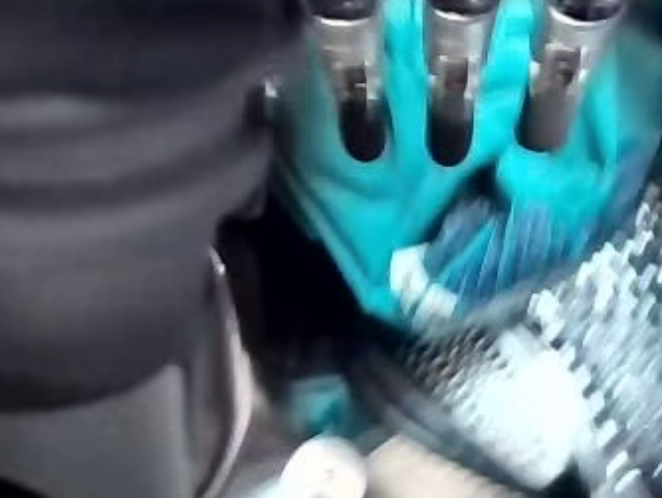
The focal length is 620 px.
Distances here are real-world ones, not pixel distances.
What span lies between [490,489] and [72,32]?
0.10 m

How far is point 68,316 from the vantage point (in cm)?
6.0

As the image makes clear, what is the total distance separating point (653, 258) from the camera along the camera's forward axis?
122 mm

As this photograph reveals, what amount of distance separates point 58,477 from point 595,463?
0.09 metres

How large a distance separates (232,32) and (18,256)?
27 millimetres

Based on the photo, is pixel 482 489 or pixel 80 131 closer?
pixel 80 131

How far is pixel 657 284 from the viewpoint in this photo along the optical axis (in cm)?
12.2

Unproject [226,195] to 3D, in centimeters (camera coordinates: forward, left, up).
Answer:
(6.3, 1.0, 0.5)

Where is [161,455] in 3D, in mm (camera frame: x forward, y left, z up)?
(75, 20, -25)

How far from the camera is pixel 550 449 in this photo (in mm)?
111

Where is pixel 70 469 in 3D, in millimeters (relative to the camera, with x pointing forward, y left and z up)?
(69, 28, -24)

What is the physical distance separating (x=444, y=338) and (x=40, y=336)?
0.08 meters

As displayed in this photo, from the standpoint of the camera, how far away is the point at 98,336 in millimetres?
62

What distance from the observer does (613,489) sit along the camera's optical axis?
0.10m

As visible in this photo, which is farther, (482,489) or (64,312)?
(482,489)

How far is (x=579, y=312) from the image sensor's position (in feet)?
0.41

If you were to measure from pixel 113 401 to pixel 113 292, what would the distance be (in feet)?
0.05

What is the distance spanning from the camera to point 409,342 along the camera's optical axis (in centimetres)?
12.2

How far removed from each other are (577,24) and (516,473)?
78 millimetres

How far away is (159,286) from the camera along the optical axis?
6.2cm
